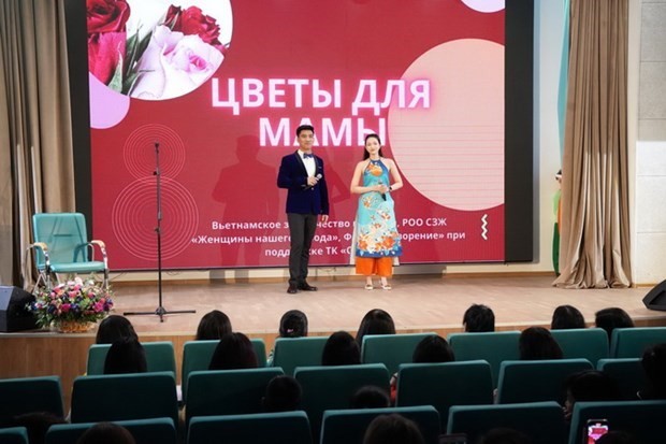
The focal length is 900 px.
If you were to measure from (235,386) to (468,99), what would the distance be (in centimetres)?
635

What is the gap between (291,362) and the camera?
4.27m

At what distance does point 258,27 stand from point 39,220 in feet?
9.38

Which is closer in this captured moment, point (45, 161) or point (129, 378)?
point (129, 378)

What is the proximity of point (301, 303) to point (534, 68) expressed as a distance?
12.8 ft

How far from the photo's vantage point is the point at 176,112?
28.4 ft

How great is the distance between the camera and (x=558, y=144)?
31.3ft

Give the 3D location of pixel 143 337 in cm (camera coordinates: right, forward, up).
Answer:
(-123, 582, -75)

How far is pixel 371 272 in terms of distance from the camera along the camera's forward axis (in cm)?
829

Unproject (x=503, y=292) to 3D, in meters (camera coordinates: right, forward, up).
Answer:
(1.55, 8.16, -0.65)

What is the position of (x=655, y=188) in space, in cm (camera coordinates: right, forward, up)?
(301, 837, 31)

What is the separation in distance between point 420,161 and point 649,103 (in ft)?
7.44

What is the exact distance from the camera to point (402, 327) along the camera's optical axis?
602 centimetres

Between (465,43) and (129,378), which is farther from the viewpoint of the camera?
(465,43)

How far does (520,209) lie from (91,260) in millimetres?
4370

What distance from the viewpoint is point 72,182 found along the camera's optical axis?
8266 millimetres

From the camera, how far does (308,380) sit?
3385 mm

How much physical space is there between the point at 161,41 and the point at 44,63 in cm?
110

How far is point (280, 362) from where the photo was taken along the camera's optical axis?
168 inches

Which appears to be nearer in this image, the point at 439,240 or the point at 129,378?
the point at 129,378

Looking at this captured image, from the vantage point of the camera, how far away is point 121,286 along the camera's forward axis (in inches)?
346
